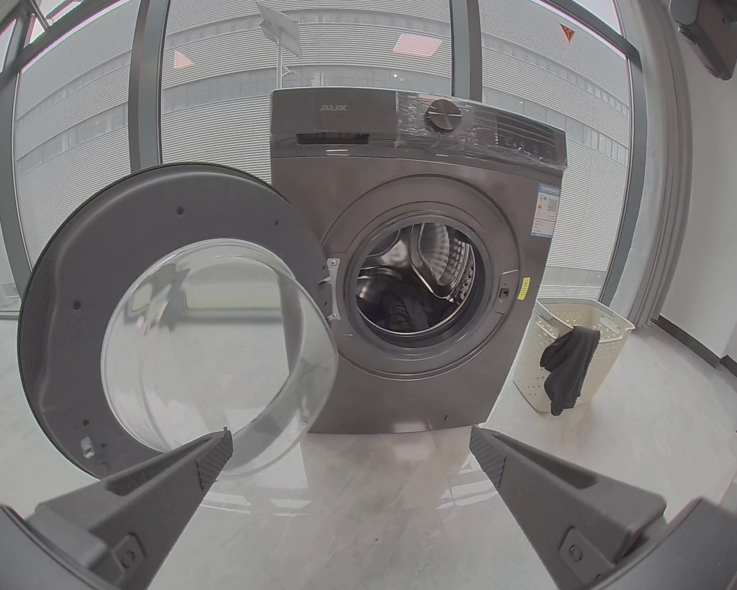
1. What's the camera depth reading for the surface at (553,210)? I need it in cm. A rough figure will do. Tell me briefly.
Maybe 47 centimeters.
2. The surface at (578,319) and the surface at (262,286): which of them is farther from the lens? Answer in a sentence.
The surface at (578,319) is further away.
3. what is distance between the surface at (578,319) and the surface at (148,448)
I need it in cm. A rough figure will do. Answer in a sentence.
That's roughly 134 centimeters.
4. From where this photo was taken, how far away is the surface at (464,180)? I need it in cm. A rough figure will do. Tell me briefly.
Close to 44 centimeters.
